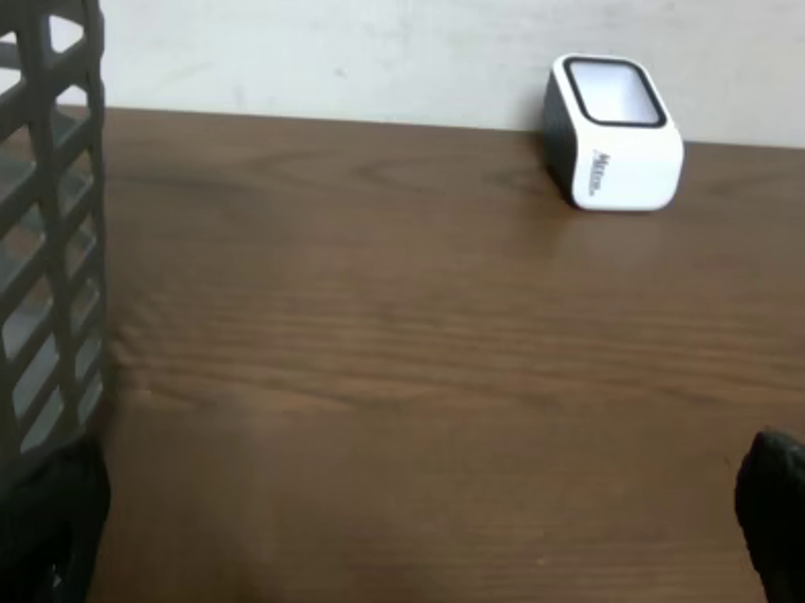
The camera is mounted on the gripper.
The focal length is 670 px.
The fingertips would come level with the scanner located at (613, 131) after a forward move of 16 in.
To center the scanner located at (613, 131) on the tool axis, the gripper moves 6 in to the right and 3 in down.
